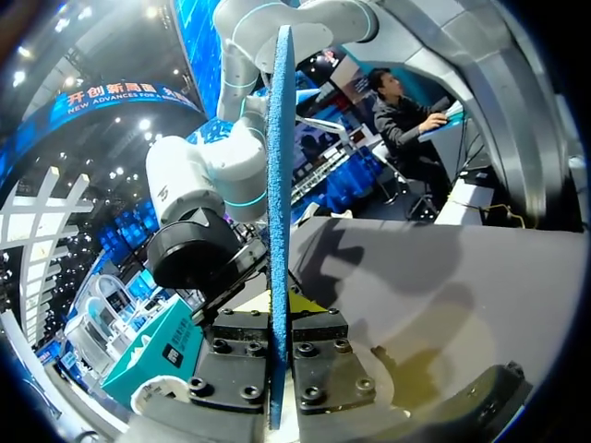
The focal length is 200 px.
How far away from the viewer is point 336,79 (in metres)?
4.228

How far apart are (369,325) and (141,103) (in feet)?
17.542

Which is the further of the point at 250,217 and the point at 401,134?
the point at 401,134

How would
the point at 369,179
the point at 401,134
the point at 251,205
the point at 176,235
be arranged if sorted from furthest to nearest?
the point at 369,179 > the point at 401,134 > the point at 251,205 > the point at 176,235

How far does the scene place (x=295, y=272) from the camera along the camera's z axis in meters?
0.527

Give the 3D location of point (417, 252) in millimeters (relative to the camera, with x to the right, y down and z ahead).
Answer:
(204, 50, 259)

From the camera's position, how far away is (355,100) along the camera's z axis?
4.322m

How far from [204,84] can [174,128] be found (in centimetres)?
145.6

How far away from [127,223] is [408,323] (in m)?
6.703

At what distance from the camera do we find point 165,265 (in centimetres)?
13.2

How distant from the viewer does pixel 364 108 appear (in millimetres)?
4334

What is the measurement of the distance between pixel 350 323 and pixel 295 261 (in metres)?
0.363

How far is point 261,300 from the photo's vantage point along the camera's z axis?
0.097m

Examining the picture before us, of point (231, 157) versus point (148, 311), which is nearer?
point (231, 157)

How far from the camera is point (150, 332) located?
1.749ft

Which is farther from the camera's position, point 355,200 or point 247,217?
point 355,200

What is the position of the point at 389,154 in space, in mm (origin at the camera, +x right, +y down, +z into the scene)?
(799, -531, 1356)

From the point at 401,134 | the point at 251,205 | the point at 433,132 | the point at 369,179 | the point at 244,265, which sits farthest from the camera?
the point at 369,179

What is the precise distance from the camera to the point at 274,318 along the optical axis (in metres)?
0.077

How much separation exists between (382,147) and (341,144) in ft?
3.755

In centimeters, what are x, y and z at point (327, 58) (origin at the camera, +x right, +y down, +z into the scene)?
(106.2, -453.1, 398.0)

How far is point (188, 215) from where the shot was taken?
8.07 inches

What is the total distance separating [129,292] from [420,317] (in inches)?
259.73
